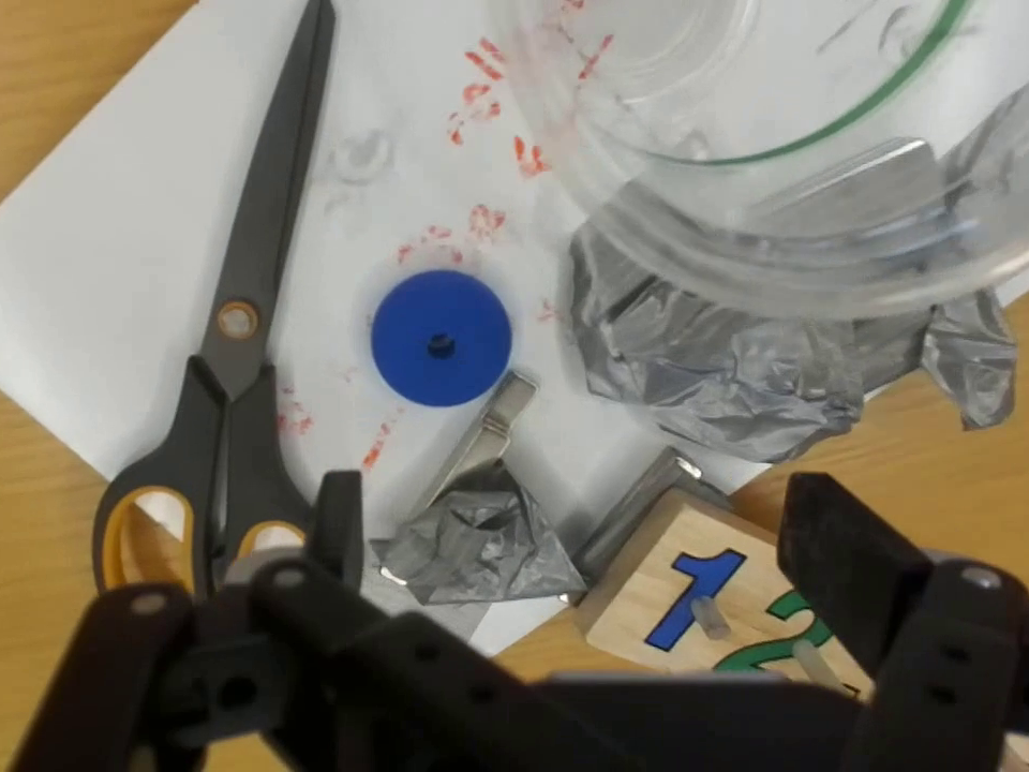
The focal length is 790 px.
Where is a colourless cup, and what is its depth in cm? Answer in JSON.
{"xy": [809, 216], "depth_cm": 20.2}
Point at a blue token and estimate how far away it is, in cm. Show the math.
Location: (441, 376)
Opposite edges: (371, 338), (511, 338)
Size in pixels = 511 − 371 = 140 px
Physical size ≈ 3.7 cm
Distance = focal length × physical size / size in pixels = 790 × 3.7 / 140 = 20.9 cm
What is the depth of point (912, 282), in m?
0.205
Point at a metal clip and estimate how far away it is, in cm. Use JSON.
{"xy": [488, 429], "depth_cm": 22.1}
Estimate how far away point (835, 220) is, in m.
0.202
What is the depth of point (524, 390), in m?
0.221
